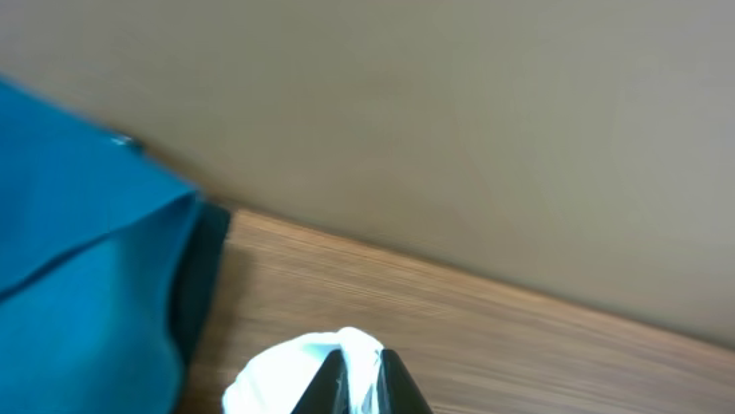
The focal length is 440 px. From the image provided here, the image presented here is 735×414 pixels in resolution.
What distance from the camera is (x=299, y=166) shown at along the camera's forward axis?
0.827 ft

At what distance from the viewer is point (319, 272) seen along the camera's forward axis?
272mm

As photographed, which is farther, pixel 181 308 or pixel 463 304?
pixel 463 304

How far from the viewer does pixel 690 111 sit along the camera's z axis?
0.21m

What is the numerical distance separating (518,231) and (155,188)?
21.5 centimetres

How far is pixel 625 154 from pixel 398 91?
127mm

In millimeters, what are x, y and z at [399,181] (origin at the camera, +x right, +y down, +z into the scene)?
(19, -15, 256)

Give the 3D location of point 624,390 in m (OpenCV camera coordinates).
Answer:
(0.182, 0.130, 0.301)

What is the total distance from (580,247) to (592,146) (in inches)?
3.57

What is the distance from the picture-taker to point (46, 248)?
0.13 metres

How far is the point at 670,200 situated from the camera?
0.25 m

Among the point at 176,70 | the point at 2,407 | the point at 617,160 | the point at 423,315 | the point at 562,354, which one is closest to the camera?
the point at 2,407

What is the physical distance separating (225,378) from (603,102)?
0.23 meters

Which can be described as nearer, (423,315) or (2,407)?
(2,407)

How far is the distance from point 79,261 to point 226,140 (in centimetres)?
12.4

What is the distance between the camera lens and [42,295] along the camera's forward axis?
0.12 m

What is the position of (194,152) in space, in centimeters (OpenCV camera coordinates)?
(-9.9, -3.1, 24.9)

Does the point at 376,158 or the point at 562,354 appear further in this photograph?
the point at 562,354

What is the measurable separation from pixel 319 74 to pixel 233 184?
0.10 meters

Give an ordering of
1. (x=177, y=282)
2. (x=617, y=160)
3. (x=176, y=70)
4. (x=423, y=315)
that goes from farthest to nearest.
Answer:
(x=423, y=315) > (x=617, y=160) > (x=176, y=70) > (x=177, y=282)

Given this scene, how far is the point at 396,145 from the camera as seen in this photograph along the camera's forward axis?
0.23m

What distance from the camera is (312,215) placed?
11.15 inches

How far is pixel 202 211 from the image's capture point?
0.20 meters
